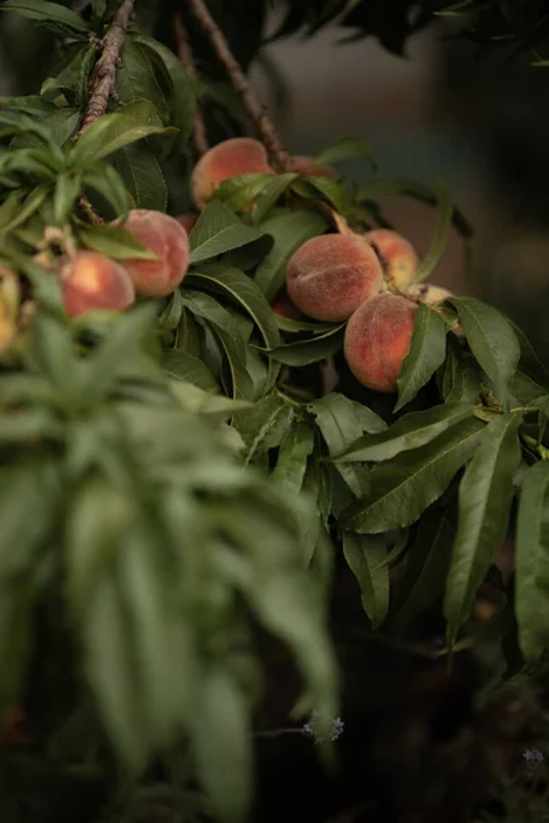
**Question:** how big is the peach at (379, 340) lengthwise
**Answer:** Roughly 5.9 centimetres.

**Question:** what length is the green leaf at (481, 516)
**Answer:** Roughly 13.2 centimetres.

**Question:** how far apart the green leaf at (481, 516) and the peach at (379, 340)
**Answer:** Roughly 14.0 centimetres.

